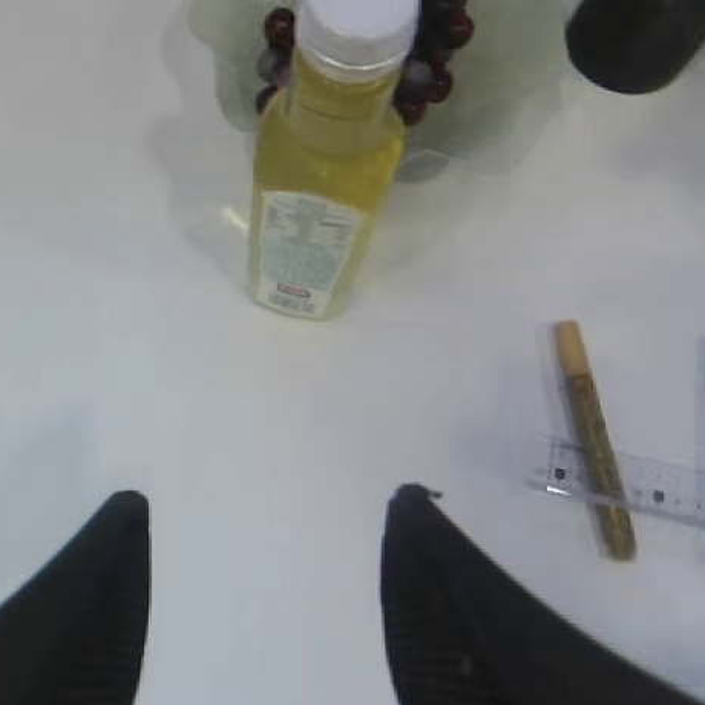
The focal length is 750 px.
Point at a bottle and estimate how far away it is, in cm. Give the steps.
Location: (330, 146)
Edge pixels: (257, 143), (397, 164)
Apparent size = √((397 - 257)² + (164 - 143)²) = 142 px
Real size ≈ 5.8 cm
Distance = focal length × real size / apparent size = 750 × 5.8 / 142 = 30.6 cm
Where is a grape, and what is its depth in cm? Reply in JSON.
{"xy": [278, 26], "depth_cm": 40.0}
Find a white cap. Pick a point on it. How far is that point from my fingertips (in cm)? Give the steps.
Where the fingertips would meet: pixel (268, 541), depth ≈ 12.0 cm
White cap: pixel (356, 39), depth ≈ 24.8 cm
Ahead = object depth - fingertip depth = 24.8 - 12.0 = 12.8 cm
Right of the fingertips ≈ 3.1 cm
Down from the fingertips ≈ -13.1 cm
Distance = √(ahead² + right² + down²) = √(12.8² + 3.1² + (-13.1)²) = 18.6 cm
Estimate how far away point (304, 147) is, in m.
0.300
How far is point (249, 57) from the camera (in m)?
0.438
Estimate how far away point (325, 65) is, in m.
0.258
